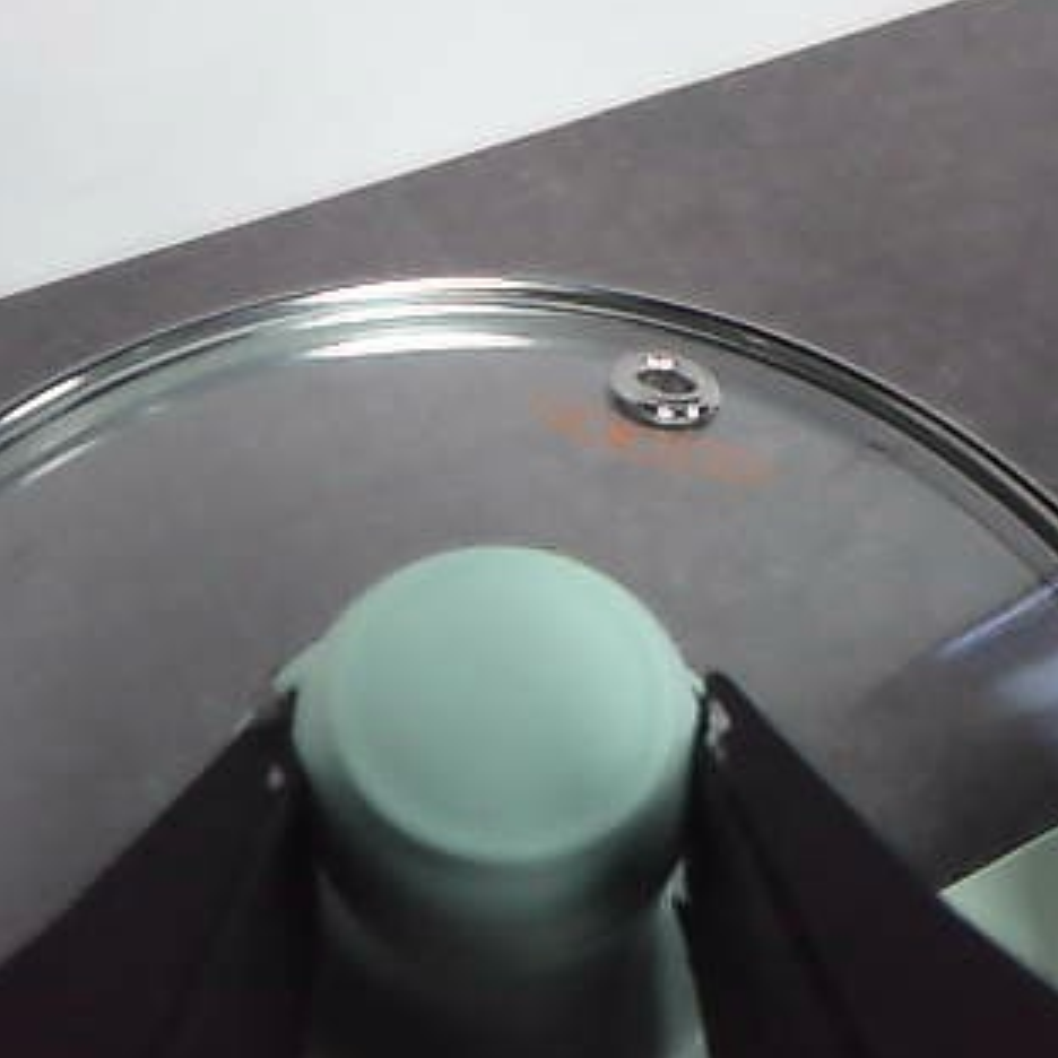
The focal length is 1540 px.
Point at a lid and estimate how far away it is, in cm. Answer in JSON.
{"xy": [42, 635], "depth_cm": 15.6}
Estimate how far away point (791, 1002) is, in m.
0.087
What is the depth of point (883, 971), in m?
0.080
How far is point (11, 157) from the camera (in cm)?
57.2
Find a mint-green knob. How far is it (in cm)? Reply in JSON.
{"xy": [493, 707], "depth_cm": 10.9}
